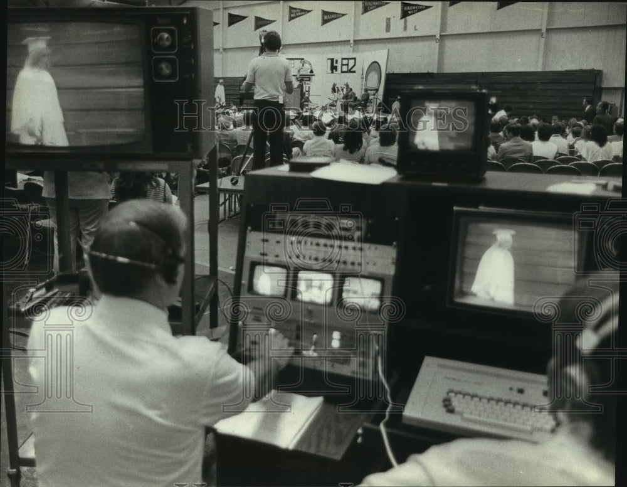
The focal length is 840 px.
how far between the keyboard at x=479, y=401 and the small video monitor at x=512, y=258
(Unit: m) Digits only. 0.377
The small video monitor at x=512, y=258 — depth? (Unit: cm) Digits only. 212.4
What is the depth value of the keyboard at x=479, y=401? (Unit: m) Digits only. 2.137
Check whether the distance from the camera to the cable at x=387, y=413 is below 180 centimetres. no
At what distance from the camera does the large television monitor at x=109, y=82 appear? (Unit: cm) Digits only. 216.6
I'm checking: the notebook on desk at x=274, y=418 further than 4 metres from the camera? no
